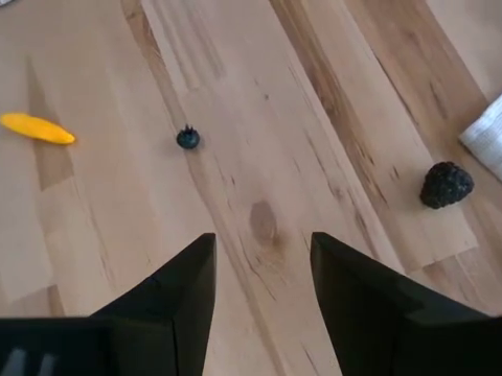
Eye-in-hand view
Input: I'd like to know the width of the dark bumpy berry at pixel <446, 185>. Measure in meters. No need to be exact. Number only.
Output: 0.03
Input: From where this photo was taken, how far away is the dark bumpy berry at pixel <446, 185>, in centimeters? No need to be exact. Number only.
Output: 18
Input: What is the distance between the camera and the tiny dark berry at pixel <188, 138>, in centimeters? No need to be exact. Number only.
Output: 22
